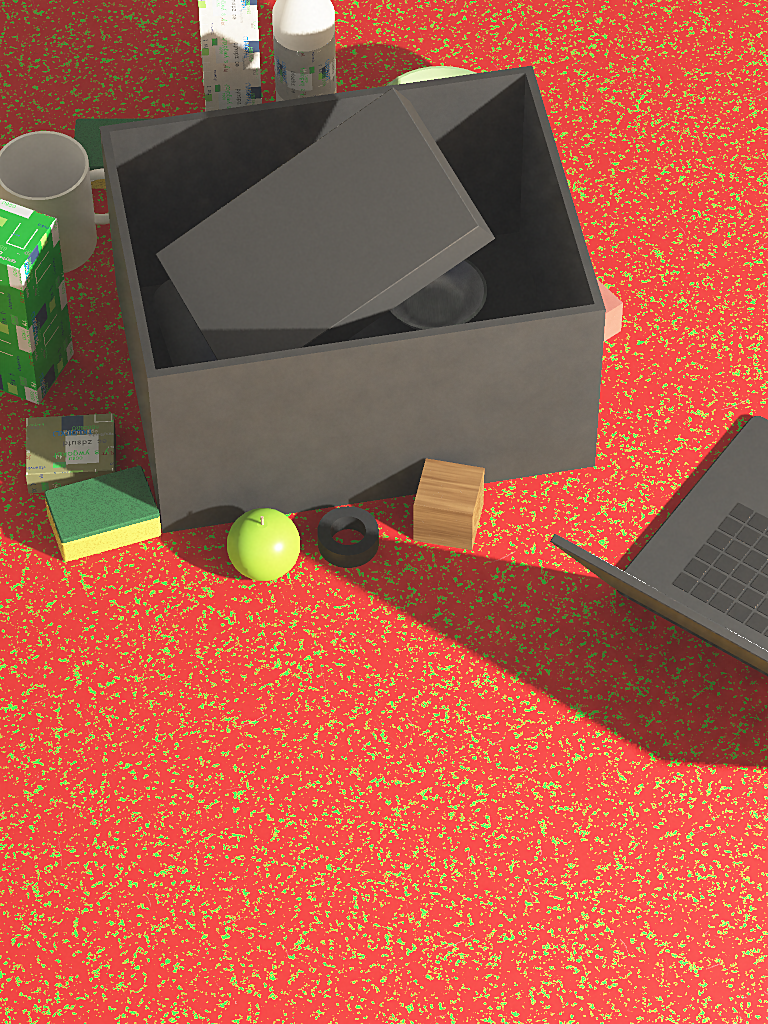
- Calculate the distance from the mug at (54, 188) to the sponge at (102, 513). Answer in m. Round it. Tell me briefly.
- ~0.4 metres
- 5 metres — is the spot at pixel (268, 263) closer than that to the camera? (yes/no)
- yes
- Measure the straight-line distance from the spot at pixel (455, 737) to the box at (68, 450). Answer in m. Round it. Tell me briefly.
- 0.5 metres or so.
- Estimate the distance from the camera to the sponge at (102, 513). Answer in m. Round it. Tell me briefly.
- Looks like 3.0 metres.
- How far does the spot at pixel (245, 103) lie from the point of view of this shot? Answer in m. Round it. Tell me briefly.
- 3.2 metres.
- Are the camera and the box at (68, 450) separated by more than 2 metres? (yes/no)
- yes
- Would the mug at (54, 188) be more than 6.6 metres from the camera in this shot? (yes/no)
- no
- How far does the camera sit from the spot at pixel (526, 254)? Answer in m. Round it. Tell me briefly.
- 3.3 metres or so.
